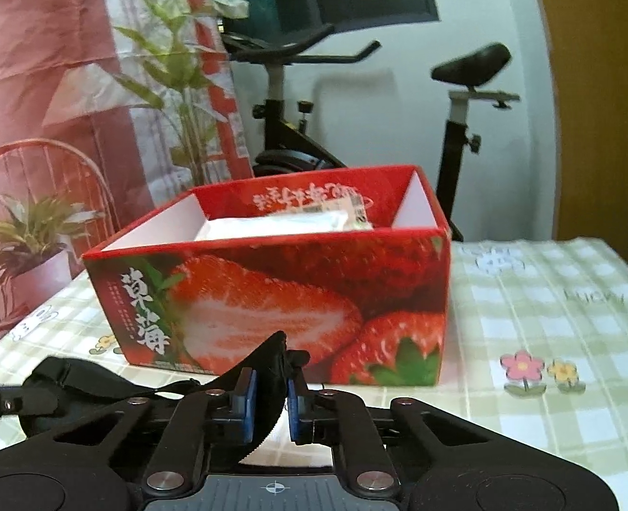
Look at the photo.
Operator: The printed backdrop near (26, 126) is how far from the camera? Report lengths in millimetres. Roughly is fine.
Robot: 493
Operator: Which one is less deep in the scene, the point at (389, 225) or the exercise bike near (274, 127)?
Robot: point at (389, 225)
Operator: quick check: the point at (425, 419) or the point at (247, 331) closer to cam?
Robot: point at (425, 419)
